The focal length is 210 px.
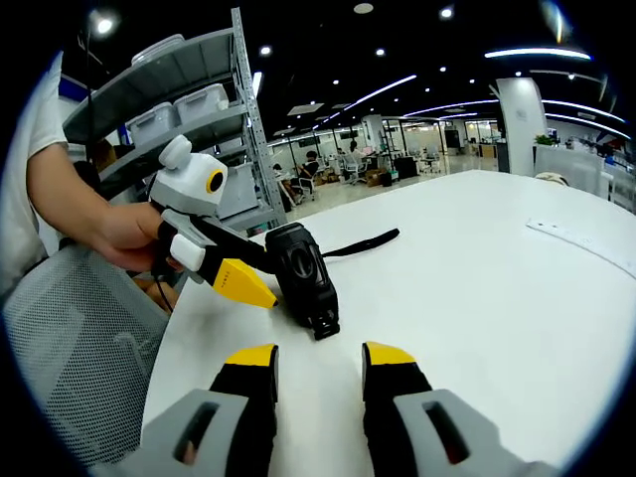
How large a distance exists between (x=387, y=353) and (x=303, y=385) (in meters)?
0.079

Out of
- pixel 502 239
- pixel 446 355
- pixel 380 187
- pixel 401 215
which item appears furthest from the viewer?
pixel 380 187

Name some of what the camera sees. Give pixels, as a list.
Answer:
- mesh chair [71, 338]

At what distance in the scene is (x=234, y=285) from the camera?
143 mm

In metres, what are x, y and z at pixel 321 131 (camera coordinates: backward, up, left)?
(-5.486, 3.351, -0.013)

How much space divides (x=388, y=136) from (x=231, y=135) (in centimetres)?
532.8

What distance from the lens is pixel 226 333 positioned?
0.204 meters

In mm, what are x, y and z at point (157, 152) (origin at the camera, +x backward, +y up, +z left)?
(-745, 477, 826)

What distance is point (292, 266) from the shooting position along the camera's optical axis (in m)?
0.175

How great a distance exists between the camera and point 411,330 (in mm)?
154

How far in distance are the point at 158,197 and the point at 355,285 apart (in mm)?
235

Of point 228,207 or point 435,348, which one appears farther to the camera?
point 228,207

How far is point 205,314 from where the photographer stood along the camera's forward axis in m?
0.244

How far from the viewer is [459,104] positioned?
166.07 inches

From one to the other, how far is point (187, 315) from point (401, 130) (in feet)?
21.308

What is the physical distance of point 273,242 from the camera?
189 millimetres

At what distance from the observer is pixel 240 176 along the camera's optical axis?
104.6 centimetres

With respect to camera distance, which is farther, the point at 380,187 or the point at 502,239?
the point at 380,187
